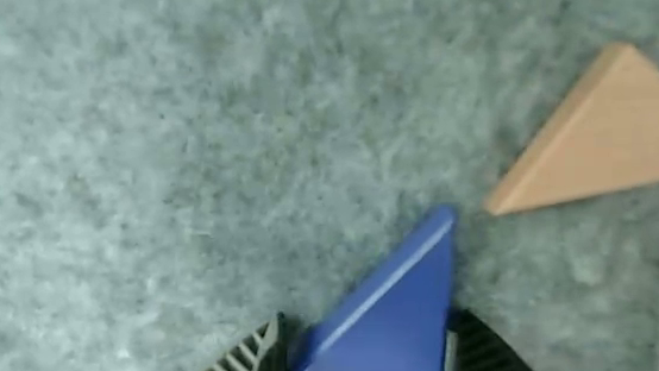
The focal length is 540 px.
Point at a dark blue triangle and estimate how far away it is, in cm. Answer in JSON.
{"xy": [383, 357], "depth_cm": 11.4}
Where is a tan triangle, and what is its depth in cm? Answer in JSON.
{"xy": [614, 132], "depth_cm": 9.5}
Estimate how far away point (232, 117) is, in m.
0.103
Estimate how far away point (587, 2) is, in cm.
9.0
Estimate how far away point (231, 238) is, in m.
0.114
